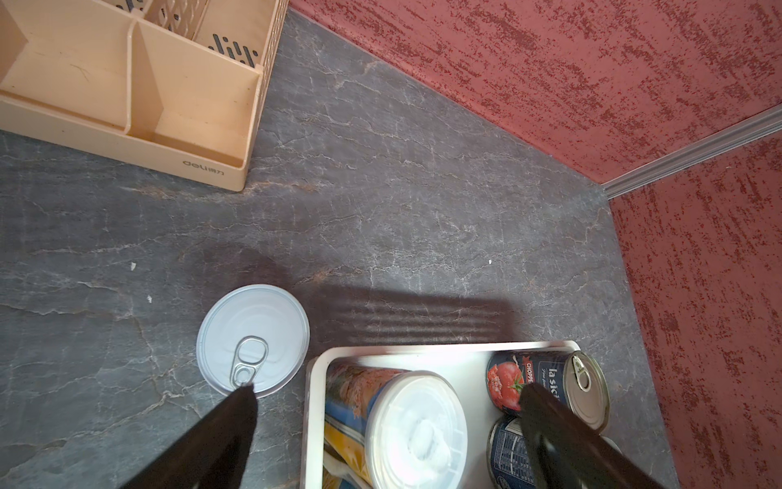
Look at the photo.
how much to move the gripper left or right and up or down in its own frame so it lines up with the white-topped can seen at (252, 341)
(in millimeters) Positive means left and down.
100, 64
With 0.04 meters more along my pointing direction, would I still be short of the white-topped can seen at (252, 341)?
yes
